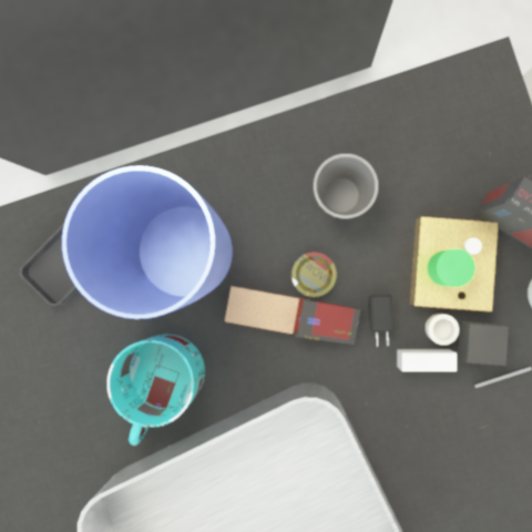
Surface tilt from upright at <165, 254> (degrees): 90 degrees
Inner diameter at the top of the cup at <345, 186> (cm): 6.6 centimetres
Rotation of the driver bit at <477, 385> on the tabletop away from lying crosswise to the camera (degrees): 18 degrees
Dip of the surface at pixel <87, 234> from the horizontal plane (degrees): 89 degrees
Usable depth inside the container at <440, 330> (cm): 1.9 centimetres
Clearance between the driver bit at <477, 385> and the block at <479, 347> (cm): 1.8 centimetres
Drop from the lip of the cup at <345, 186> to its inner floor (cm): 8.1 centimetres
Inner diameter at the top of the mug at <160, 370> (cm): 9.1 centimetres
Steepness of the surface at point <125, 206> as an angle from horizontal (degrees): 88 degrees
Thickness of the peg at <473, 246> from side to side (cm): 1.9 centimetres
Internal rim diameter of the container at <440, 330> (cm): 2.7 centimetres
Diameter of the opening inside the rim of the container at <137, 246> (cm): 12.8 centimetres
